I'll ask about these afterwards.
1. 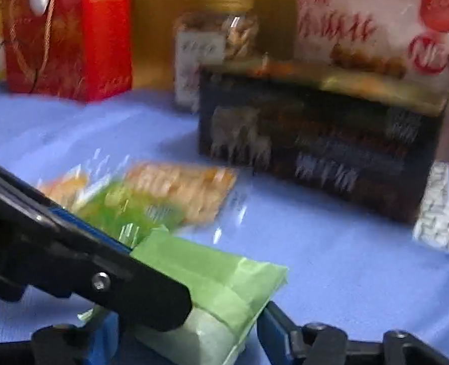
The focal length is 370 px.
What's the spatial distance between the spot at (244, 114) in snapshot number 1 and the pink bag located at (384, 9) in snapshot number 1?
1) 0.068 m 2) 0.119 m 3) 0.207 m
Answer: 3) 0.207 m
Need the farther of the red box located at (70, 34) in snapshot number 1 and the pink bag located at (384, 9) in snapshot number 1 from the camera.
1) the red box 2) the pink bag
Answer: 1) the red box
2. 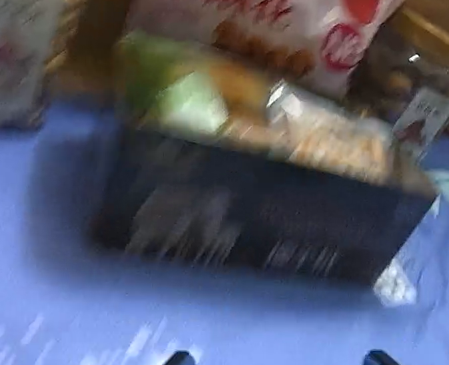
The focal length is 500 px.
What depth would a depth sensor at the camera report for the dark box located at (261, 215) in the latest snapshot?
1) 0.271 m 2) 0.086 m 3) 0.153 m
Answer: 1) 0.271 m
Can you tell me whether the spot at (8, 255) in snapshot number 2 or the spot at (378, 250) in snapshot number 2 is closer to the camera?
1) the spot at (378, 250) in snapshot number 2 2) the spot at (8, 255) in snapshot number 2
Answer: 2) the spot at (8, 255) in snapshot number 2
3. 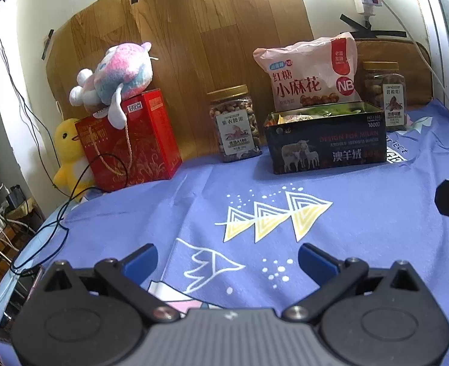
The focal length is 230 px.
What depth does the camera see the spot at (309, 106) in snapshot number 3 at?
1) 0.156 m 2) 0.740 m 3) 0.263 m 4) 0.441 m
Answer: 4) 0.441 m
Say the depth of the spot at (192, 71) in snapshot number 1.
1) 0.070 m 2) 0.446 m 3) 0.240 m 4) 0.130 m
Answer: 2) 0.446 m
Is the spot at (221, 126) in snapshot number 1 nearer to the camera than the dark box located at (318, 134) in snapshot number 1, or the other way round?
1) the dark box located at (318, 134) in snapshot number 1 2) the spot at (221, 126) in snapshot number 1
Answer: 1) the dark box located at (318, 134) in snapshot number 1
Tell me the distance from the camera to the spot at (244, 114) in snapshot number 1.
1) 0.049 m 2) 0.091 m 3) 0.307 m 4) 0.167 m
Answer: 3) 0.307 m
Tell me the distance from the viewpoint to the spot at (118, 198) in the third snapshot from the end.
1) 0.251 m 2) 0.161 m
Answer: 1) 0.251 m
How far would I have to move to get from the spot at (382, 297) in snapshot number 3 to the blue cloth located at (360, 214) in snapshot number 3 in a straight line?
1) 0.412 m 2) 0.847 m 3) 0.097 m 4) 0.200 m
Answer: 4) 0.200 m
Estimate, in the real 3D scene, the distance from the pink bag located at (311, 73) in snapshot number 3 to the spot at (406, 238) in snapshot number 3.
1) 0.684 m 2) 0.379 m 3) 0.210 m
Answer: 2) 0.379 m
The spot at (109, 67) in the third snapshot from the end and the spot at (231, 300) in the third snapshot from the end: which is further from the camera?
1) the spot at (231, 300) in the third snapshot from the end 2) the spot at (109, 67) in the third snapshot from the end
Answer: 2) the spot at (109, 67) in the third snapshot from the end
